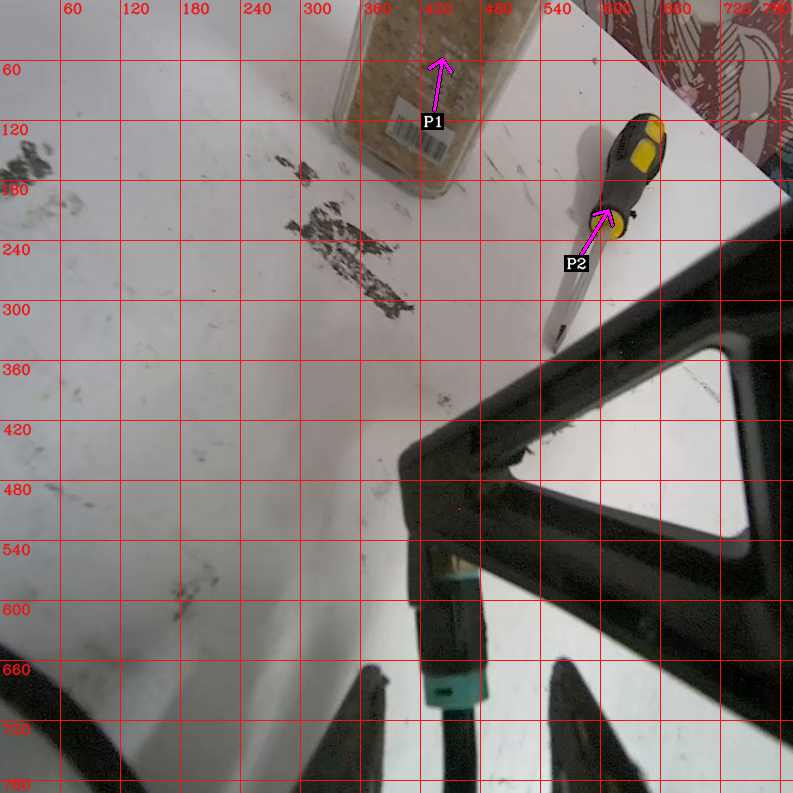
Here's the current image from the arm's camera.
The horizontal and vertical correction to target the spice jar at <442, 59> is 5 mm to the left and 101 mm up.
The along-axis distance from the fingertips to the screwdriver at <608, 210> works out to 178 mm.
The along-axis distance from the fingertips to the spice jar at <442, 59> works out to 124 mm.
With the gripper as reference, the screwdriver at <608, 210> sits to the right.
